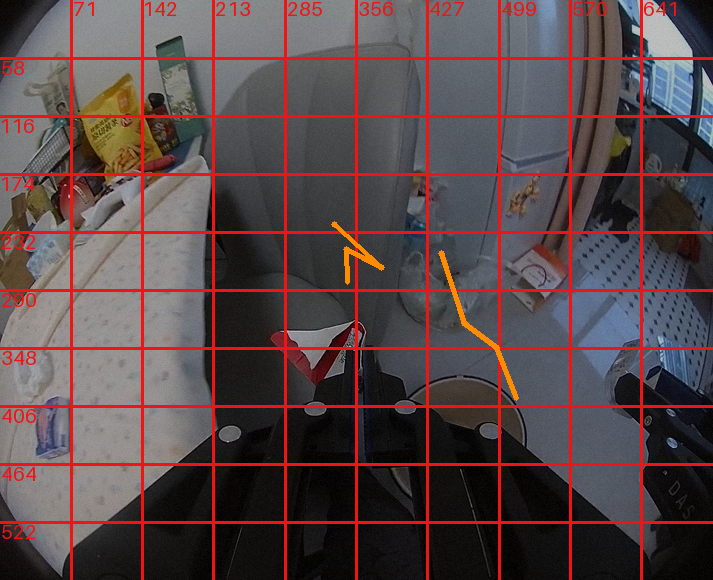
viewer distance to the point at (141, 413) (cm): 12.9
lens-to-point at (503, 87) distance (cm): 49.8
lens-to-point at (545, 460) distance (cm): 58.8
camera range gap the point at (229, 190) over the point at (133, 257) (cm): 25.8
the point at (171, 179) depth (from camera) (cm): 34.9
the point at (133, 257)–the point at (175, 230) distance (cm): 6.6
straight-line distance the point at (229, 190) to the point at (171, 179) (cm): 16.6
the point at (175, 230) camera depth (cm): 27.4
